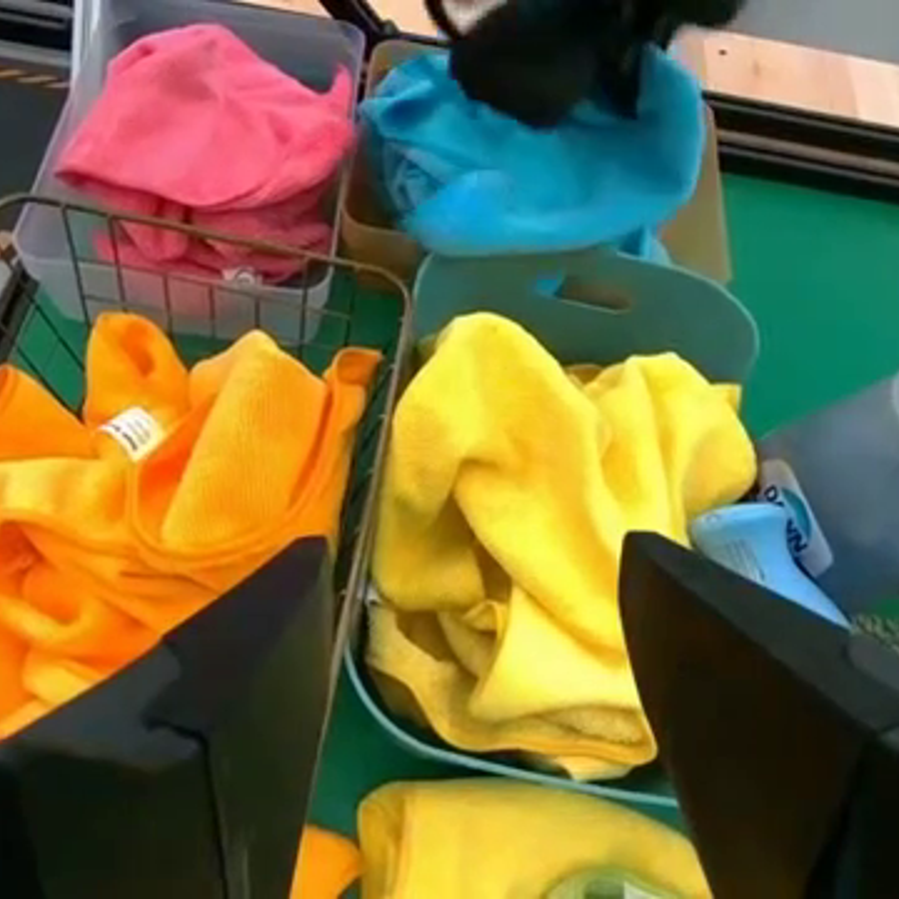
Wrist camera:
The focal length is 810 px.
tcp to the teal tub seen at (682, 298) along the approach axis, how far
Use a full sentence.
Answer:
Along where the gripper points, the separation between its tips and the teal tub seen at (682, 298) is 355mm.
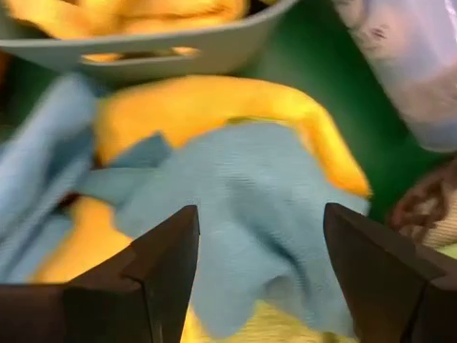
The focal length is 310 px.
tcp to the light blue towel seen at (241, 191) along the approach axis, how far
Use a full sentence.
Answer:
Along where the gripper points, the separation between its tips and the light blue towel seen at (241, 191) is 38mm.
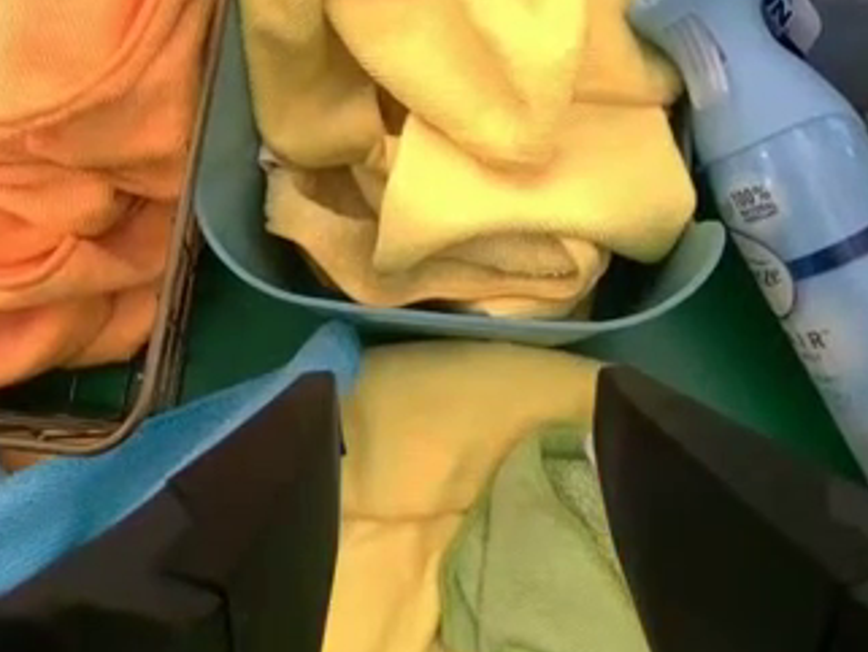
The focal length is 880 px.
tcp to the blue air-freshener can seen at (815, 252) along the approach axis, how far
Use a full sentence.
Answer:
Along where the gripper points, the separation between its tips and the blue air-freshener can seen at (815, 252) is 204mm.
